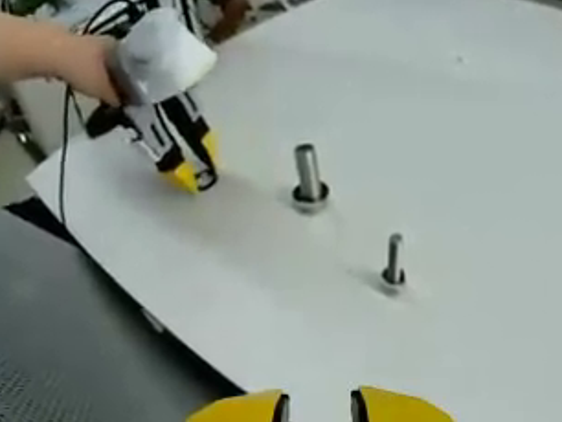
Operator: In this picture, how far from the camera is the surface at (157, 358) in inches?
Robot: 11.8 inches
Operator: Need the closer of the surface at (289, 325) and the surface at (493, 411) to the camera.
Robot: The surface at (493, 411)
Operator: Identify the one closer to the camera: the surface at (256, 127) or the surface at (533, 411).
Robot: The surface at (533, 411)
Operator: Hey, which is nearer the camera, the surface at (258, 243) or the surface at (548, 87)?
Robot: The surface at (258, 243)
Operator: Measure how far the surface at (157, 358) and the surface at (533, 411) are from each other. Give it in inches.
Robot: 11.7 inches
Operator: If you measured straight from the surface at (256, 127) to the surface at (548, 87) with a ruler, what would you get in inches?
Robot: 18.2 inches
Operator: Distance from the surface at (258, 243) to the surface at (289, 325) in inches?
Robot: 3.7 inches
